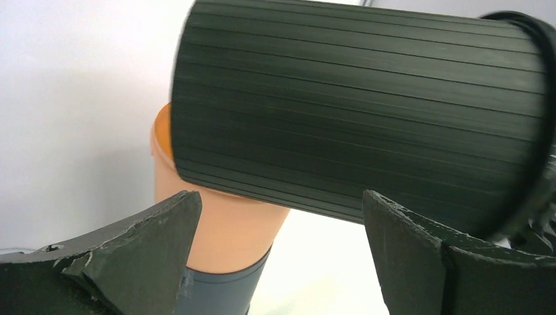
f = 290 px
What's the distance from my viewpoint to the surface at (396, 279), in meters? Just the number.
0.103
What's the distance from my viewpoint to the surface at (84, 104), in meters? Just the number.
0.495
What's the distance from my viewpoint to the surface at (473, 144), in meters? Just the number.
0.175
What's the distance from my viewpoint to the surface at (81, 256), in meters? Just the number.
0.066
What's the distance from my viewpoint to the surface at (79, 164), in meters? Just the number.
0.550
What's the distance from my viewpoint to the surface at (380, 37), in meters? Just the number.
0.188
